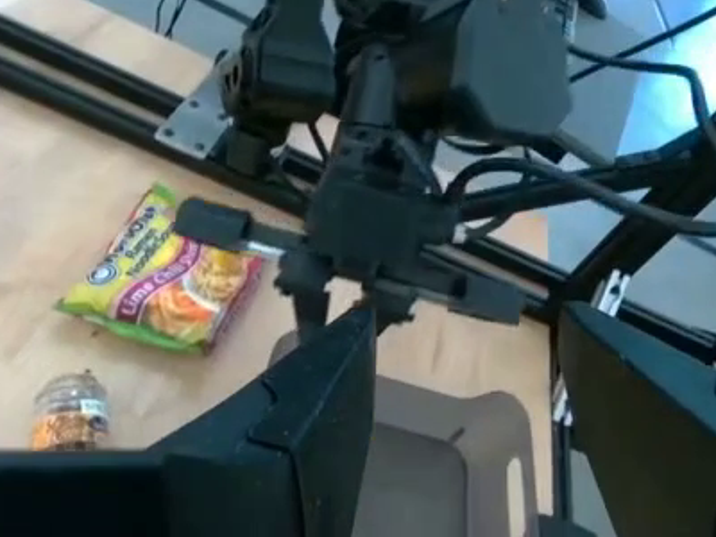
How far are you from the food packet at (167, 289)? Measure from the fingertips. Reply in plain English.
The Euclidean distance from the gripper fingertips to the food packet at (167, 289) is 36.3 cm.
